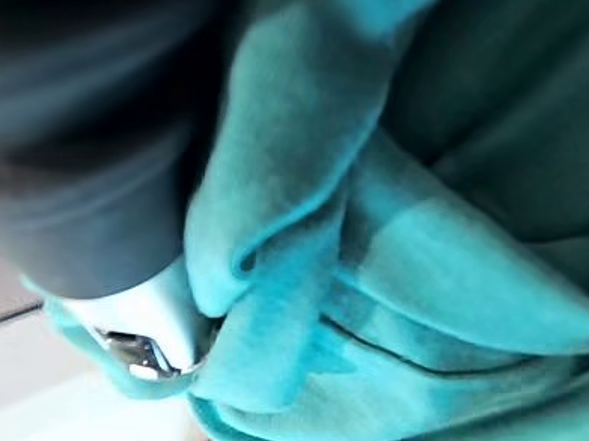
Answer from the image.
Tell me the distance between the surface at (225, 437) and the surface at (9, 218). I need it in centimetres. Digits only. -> 6.9
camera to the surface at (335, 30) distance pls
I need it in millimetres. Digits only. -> 62
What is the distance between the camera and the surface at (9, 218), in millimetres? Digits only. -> 66
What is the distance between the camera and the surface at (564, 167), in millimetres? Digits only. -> 81
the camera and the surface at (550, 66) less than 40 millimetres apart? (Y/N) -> N
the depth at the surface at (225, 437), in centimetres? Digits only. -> 10.4
